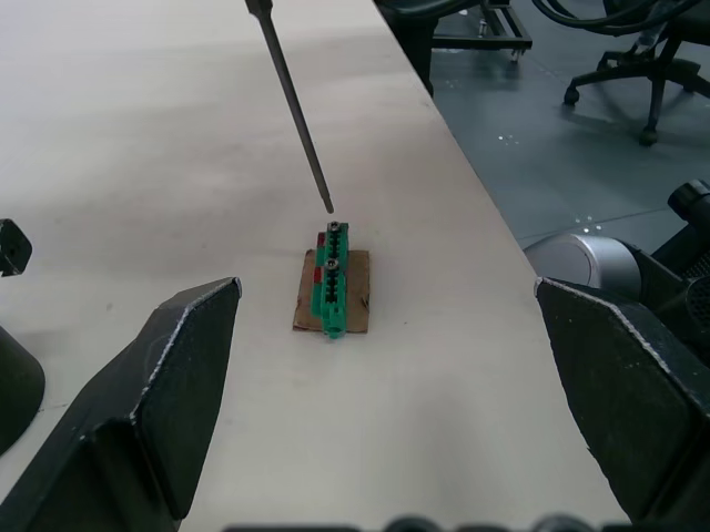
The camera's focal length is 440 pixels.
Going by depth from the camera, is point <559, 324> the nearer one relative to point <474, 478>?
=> yes
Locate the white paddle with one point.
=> not in view
